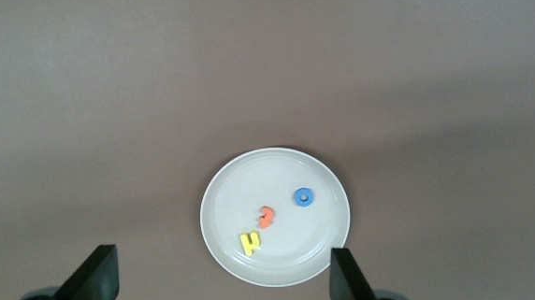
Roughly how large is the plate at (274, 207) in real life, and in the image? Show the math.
True size ~ 19.6 cm
Edge pixels: (200, 217), (349, 217)
Size in the image = 349 - 200 = 149 px
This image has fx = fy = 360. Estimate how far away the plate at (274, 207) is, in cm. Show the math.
Distance from the camera = focal length * true size / size in the image = 360 * 19.6 / 149 = 47.4 cm
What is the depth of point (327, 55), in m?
0.459
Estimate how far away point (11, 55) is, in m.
0.477
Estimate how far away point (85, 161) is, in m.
0.500
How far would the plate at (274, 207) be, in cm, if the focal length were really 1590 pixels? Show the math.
Distance from the camera = focal length * true size / size in the image = 1590 * 19.6 / 149 = 209.2 cm
